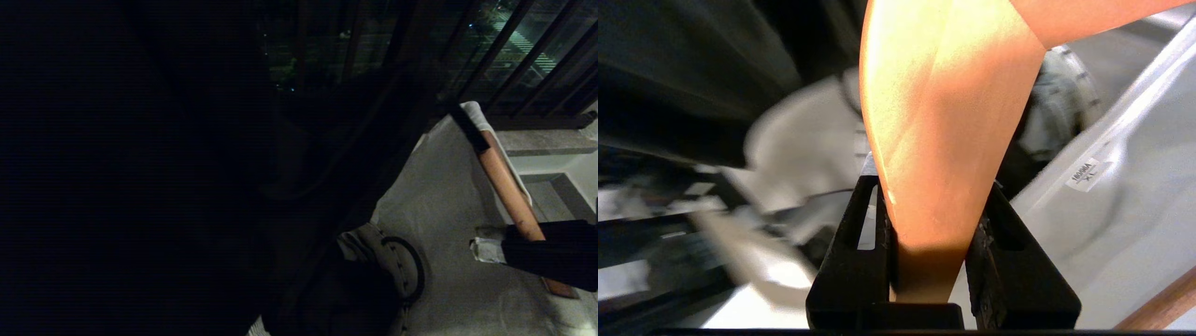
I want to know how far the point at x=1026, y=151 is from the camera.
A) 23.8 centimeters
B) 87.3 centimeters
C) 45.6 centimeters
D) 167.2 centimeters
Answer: C
